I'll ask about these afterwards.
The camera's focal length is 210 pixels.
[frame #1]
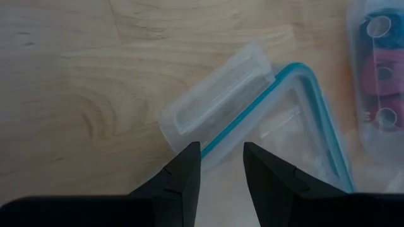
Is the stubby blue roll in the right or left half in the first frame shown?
right
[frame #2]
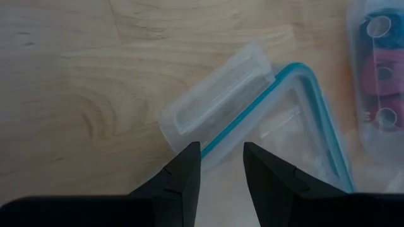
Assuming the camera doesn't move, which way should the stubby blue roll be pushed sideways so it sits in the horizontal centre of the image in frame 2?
left
